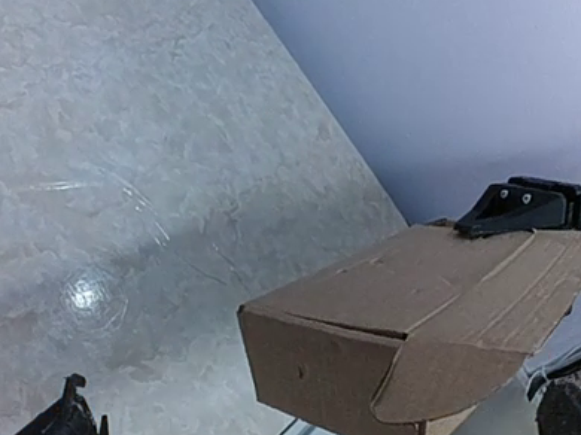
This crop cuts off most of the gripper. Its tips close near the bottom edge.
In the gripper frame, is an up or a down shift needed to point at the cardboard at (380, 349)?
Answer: Go down.
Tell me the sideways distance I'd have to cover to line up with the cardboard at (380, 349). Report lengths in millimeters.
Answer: 25mm to the right, more or less.
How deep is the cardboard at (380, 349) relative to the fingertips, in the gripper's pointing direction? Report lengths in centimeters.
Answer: Around 7.6cm forward.
